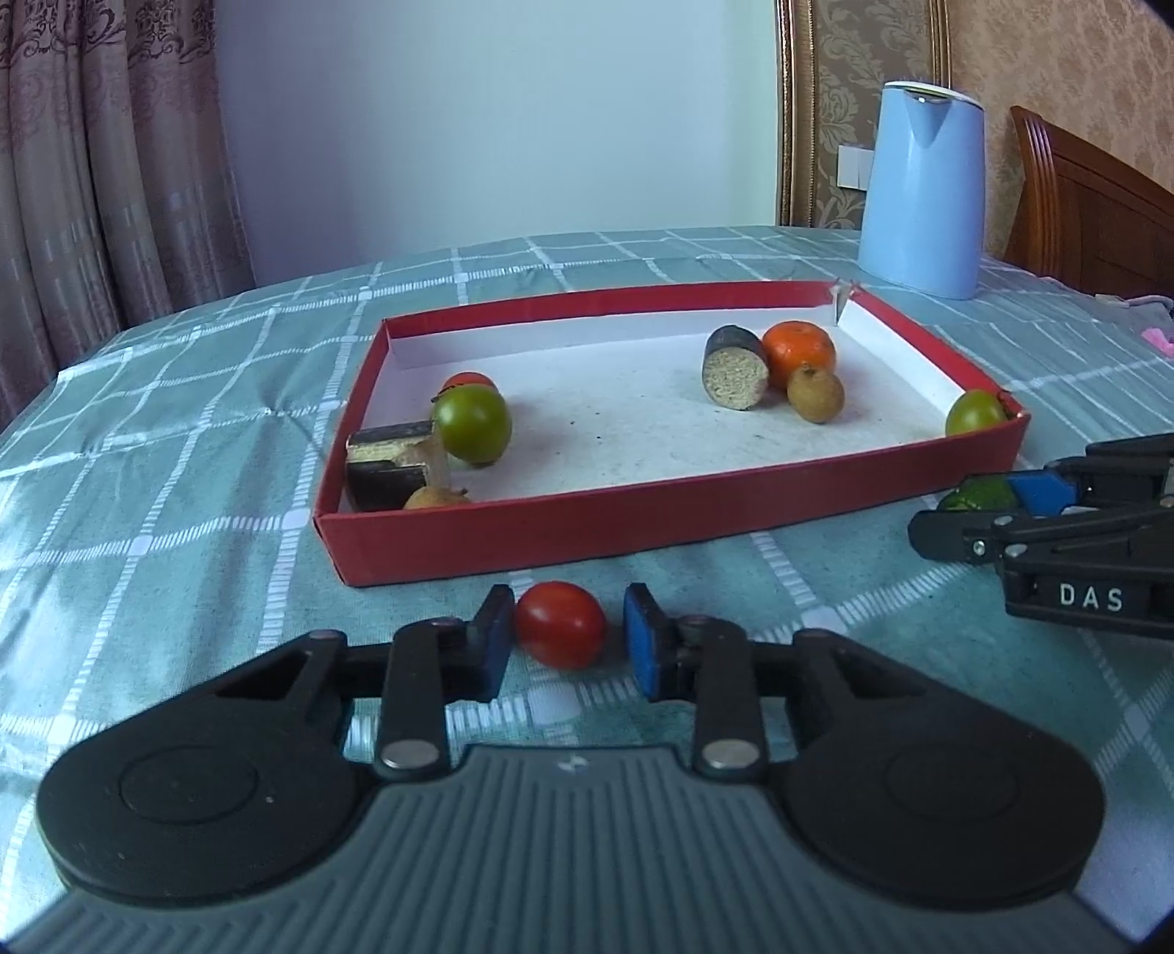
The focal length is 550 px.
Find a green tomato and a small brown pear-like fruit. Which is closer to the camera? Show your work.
Green tomato: at (470, 415), depth ≈ 22.3 cm
Small brown pear-like fruit: at (813, 389), depth ≈ 24.7 cm
Compare the depths: 22.3 < 24.7
Answer: green tomato
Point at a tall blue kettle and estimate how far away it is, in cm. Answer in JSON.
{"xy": [927, 187], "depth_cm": 42.0}
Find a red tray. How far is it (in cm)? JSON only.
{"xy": [621, 459], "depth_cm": 23.7}
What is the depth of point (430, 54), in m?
0.872
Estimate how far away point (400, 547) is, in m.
0.171
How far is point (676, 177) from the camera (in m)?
1.024
